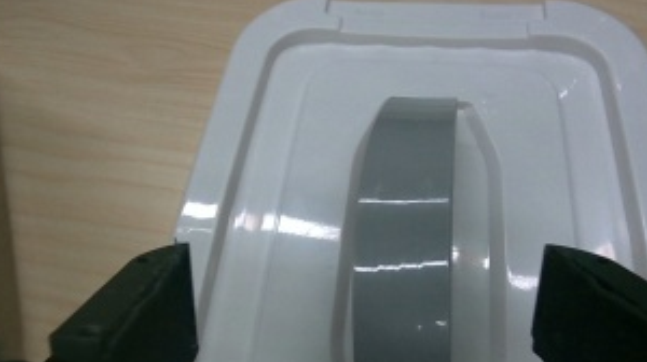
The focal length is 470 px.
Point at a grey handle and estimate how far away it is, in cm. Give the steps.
Pixel: (406, 272)
Edge pixels: (353, 277), (450, 279)
Size in pixels = sqrt((450 - 353)^2 + (279 - 277)^2) = 97 px
True size: about 2.5 cm
Distance = focal length * true size / size in pixels = 470 * 2.5 / 97 = 12.1 cm
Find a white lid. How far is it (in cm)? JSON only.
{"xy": [298, 121], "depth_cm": 19.4}
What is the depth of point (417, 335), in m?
0.119
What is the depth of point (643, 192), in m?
0.167
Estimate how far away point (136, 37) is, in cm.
22.6
